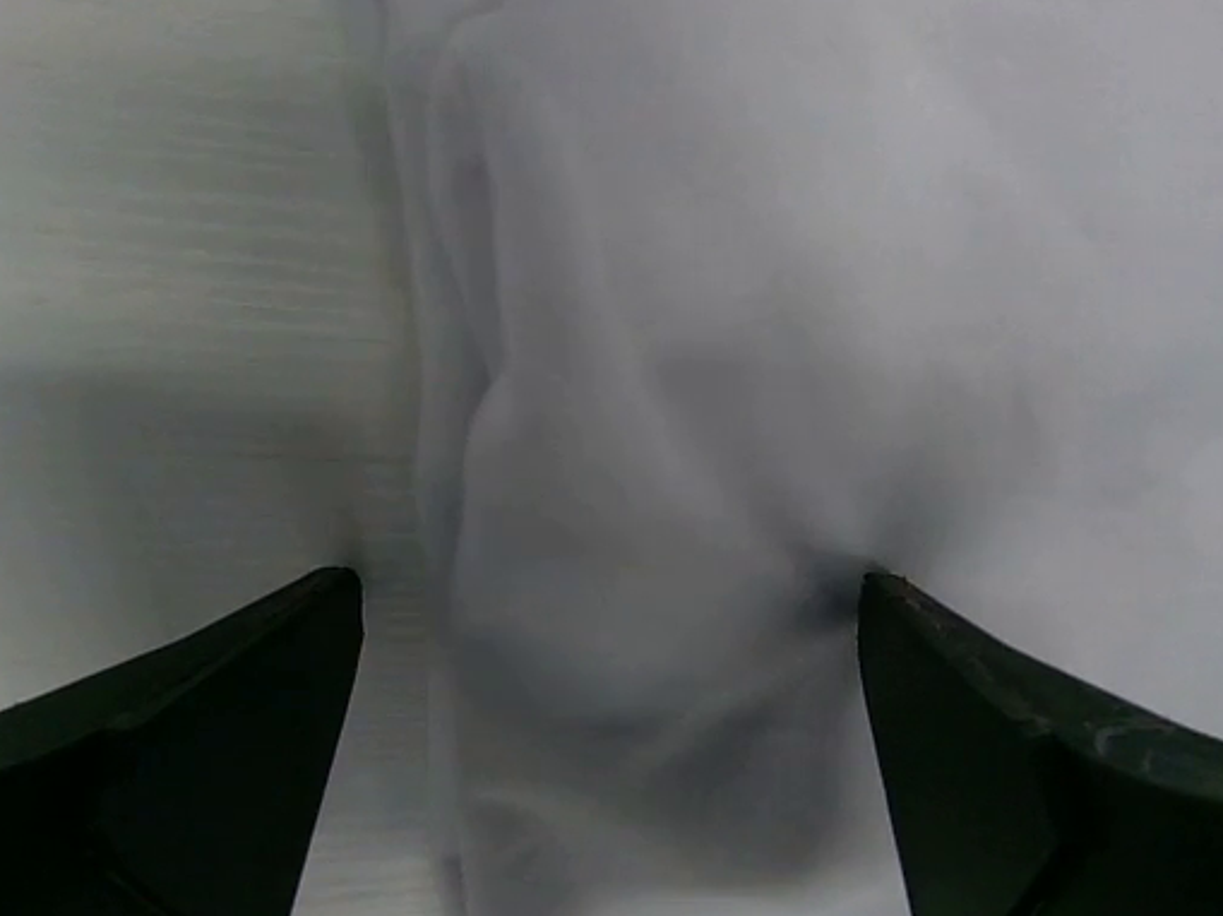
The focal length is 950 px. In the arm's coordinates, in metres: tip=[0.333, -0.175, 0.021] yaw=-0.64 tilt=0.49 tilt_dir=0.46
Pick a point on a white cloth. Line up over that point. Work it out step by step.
White cloth: at (969, 248)
Going straight down, the gripper lands at: (603, 593)
Error right in the picture ≈ 0.058 m
Error up in the picture ≈ 0.051 m
Picture right, in the arm's axes = (cos(yaw), sin(yaw)) = (cos(-0.64), sin(-0.64)) = (0.802, -0.597)
Picture up, in the arm's axes = (-sin(yaw), cos(yaw)) = (0.597, 0.802)
Move = error right × picture right + error up × picture up = 0.058 × (0.802, -0.597) + 0.051 × (0.597, 0.802) = (0.077, 0.006) m
Goal = tip + move = (0.333, -0.175) + (0.077, 0.006) = (0.410, -0.169) m
Length of the move = √(0.077² + 0.006²) = 0.077 m
Lined up before moving (within 0.02 m)? 0.077 ≥ 0.02, so no
